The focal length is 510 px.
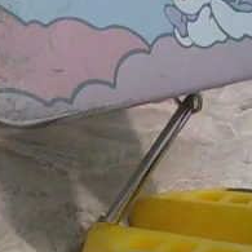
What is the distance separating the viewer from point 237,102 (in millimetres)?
246

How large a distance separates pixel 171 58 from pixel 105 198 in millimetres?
90

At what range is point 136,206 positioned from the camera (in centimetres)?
19.4

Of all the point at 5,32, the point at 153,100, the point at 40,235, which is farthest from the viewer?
the point at 40,235

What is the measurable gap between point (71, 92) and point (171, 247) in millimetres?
51

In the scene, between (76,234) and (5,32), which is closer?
(5,32)

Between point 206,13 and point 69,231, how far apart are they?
96mm

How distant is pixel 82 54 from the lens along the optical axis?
0.11 meters

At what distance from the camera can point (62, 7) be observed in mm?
105

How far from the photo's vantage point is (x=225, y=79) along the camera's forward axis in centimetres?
13.3

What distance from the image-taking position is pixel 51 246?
180 millimetres

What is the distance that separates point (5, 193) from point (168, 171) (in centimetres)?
7.5

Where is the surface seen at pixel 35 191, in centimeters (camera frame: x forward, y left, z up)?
(17.8, 3.2, -2.4)

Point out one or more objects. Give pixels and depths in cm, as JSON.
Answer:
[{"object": "pastel tin", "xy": [80, 14], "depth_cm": 10.7}]

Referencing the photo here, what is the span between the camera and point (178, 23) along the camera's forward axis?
0.406 feet

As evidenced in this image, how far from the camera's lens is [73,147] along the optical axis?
0.623ft

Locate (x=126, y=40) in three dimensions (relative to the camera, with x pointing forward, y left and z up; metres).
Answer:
(0.114, 0.000, 0.018)
